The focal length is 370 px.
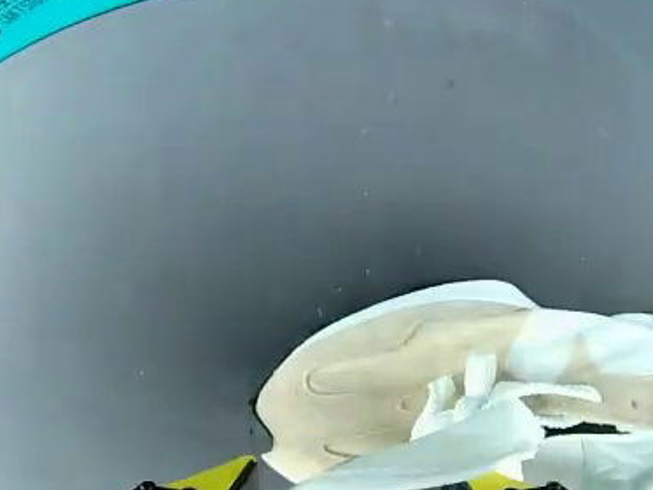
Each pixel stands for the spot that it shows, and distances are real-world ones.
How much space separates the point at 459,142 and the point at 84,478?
1.215 feet

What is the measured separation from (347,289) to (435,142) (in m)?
0.093

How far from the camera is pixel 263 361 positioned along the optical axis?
199 mm

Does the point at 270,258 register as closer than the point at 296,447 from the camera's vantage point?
No

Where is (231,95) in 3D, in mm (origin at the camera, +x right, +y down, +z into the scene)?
(-56, -91, 205)

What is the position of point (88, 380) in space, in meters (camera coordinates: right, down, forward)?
(-0.175, 0.087, 0.214)

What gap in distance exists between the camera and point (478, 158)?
7.42 inches

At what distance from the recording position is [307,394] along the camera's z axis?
138 mm

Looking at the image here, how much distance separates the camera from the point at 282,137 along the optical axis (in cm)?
20.0

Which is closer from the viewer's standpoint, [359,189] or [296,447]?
[296,447]

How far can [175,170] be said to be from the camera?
0.681 ft

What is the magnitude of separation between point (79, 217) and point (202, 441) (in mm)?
173

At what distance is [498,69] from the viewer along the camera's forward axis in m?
0.188

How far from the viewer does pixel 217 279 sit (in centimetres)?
20.3

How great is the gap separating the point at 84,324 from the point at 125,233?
0.072 m

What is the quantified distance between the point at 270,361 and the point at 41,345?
0.644 ft

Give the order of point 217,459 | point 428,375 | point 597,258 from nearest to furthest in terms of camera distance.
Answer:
point 428,375, point 597,258, point 217,459

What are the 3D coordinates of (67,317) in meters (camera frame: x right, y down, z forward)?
(-0.188, 0.041, 0.217)

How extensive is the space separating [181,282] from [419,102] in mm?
169

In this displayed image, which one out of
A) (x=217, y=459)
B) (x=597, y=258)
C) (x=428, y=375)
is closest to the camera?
(x=428, y=375)

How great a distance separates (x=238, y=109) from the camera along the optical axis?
204 mm

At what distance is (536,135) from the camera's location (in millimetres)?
185

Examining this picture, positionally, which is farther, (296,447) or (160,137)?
(160,137)
